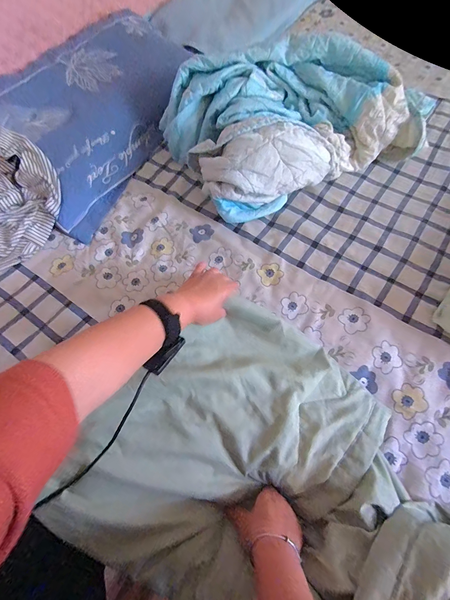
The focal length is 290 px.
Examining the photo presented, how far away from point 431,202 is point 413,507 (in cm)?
64.9

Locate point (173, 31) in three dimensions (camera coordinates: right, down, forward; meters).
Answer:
(-0.170, -0.879, 0.960)

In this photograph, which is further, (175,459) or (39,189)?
(39,189)

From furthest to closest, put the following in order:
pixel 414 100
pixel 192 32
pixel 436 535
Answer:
1. pixel 192 32
2. pixel 414 100
3. pixel 436 535

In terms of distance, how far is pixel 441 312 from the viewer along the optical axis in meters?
0.566

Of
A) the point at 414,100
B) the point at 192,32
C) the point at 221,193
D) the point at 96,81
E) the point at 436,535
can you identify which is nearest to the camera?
the point at 436,535

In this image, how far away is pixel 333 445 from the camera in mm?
453

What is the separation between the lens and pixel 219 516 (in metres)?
0.445

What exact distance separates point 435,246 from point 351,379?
37.9 cm

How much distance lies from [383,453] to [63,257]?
75.9 cm

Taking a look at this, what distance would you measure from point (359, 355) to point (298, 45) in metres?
0.701

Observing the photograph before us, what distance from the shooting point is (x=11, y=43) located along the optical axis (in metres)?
0.773

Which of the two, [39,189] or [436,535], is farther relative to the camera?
[39,189]

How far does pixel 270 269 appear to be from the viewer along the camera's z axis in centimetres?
64.9

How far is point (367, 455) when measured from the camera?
1.453ft

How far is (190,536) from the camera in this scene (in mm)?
430

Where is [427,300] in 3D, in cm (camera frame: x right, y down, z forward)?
(40.8, 0.2, 59.0)

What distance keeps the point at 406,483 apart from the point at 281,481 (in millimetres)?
209

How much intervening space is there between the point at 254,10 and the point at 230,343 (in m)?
1.261

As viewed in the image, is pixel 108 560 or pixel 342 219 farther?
pixel 342 219

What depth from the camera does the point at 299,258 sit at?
0.654 meters

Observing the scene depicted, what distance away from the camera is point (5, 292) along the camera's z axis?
63.8cm

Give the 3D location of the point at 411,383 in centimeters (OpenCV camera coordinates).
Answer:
(33.8, 15.0, 52.9)
